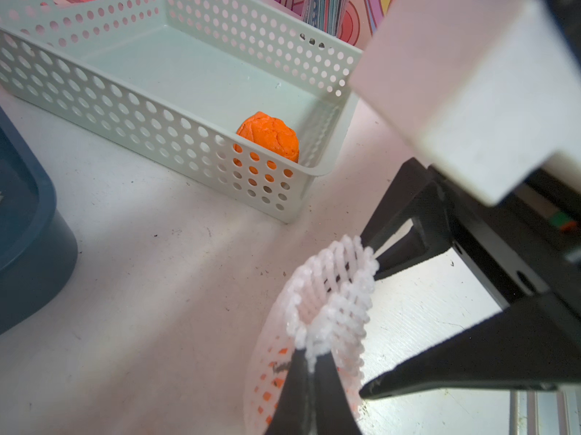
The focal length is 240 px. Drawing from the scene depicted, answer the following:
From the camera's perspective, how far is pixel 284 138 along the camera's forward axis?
22.9 centimetres

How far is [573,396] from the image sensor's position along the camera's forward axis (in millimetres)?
209

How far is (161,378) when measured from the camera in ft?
0.54

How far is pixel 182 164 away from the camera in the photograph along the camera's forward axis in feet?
0.78

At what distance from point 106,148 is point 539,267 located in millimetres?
324

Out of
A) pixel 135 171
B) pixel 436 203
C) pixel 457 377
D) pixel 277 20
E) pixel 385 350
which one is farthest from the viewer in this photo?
pixel 277 20

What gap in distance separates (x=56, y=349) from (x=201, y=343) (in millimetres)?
83

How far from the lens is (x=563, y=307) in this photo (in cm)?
6.4

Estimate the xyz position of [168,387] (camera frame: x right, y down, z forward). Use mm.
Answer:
(-77, 102, 164)

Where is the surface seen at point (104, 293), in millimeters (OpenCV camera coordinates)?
(-131, 50, 186)

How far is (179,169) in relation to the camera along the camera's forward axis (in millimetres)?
247

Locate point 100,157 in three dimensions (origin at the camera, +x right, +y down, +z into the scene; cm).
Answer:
(-17.8, -5.3, 24.5)

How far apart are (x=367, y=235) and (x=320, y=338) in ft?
0.18

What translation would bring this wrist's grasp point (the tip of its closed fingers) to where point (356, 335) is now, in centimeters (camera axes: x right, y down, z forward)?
(2.0, -0.2, 0.7)

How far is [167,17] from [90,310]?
0.41 m

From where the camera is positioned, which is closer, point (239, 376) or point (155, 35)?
point (239, 376)

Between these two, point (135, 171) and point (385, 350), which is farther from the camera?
point (135, 171)

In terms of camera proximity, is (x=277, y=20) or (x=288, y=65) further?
(x=288, y=65)

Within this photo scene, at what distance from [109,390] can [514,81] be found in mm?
225

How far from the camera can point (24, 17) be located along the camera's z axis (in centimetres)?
25.3

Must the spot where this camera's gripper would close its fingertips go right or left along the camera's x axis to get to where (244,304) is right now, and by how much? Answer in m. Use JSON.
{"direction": "left", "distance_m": 0.044}

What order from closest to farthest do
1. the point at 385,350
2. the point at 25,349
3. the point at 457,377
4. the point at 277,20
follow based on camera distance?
the point at 457,377 → the point at 25,349 → the point at 385,350 → the point at 277,20

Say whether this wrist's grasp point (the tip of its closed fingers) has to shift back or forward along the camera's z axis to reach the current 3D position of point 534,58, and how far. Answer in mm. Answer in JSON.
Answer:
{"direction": "back", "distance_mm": 60}

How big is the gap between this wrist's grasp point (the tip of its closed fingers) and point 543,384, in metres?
0.07

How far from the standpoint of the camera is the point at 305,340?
0.09 metres

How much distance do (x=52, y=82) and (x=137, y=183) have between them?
0.321ft

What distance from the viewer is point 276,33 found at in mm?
349
